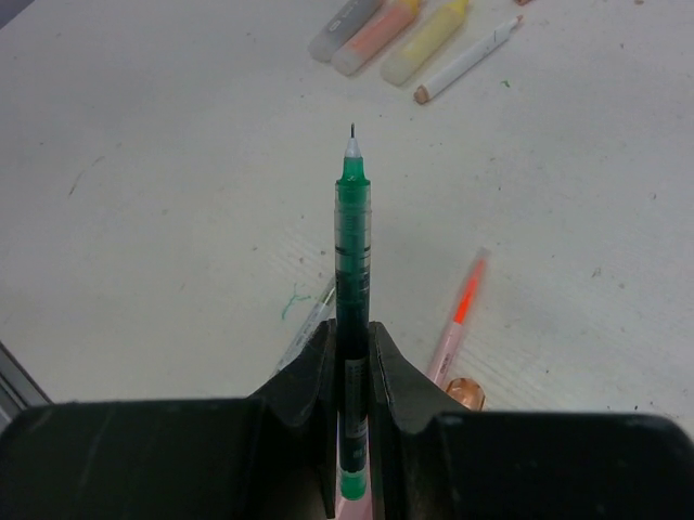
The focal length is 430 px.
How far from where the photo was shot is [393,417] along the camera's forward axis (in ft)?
0.233

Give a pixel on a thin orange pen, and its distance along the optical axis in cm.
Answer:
(464, 309), 25.3 cm

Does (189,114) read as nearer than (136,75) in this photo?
Yes

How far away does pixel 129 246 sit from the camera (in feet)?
1.051

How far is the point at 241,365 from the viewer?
0.269m

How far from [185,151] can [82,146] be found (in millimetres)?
105

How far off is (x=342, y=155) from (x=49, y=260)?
0.242 meters

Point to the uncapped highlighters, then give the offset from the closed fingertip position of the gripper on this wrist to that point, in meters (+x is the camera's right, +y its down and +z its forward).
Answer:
(374, 30), offset (0.017, -0.211, 0.197)

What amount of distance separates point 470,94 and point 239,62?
20.6cm

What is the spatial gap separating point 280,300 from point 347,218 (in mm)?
184

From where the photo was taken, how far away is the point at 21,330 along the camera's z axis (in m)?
0.308

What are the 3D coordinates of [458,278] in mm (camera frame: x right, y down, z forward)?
(64, 8, 266)

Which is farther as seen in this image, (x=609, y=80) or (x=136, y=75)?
(x=136, y=75)

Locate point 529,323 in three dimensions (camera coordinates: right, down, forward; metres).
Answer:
(0.102, 0.033, 0.248)

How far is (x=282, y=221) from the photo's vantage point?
12.01 inches

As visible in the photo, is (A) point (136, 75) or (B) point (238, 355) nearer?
(B) point (238, 355)

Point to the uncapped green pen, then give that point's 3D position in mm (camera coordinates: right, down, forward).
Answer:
[351,239], at (-1, -7, 110)

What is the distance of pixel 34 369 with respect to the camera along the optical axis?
0.963ft

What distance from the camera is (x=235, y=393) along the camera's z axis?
0.262 meters

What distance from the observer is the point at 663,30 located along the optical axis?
0.310 meters
